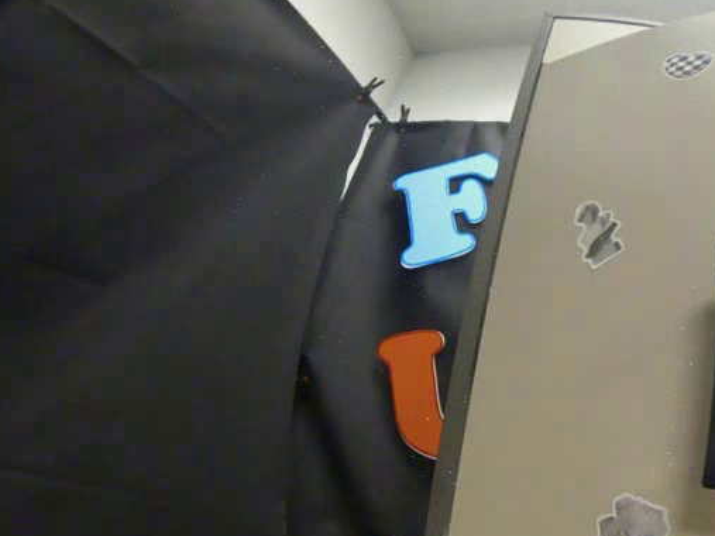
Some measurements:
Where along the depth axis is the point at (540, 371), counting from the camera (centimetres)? Maybe 30.3 cm.
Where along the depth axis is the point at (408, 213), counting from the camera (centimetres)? Maybe 113.0 cm.
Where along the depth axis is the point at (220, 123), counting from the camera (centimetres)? Maybe 84.3 cm.
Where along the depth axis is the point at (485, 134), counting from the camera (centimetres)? Maybe 119.3 cm.
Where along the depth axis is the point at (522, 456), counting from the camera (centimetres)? Maybe 28.5 cm.
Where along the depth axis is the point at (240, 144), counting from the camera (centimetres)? Maybe 89.5 cm.
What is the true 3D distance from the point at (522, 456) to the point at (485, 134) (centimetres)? It's about 110.4 cm.
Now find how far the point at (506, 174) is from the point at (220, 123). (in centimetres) Roughly 64.4 cm.
